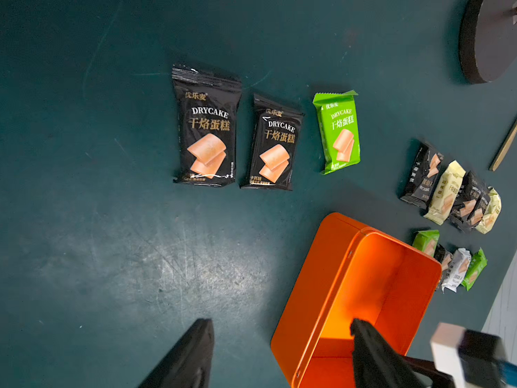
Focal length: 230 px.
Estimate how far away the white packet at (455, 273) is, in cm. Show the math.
Actual size ≈ 7.6 cm
Edges: (449, 289), (465, 249)
Size in pixels = √((465 − 449)² + (289 − 249)²) = 43 px
Depth = focal length × actual size / size in pixels = 230 × 7.6 / 43 = 40.7 cm
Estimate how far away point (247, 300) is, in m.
0.249
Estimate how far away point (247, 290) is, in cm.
24.5
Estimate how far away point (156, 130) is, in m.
0.175
